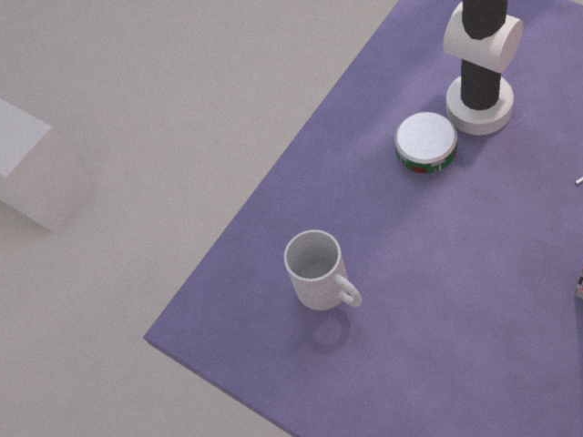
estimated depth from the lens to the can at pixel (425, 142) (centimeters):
108.7
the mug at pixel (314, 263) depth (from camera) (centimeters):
106.1
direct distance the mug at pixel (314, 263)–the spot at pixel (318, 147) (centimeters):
18.8
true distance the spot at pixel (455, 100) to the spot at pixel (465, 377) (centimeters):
38.7
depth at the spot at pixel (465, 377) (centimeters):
95.8
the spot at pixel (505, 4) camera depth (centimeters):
93.6
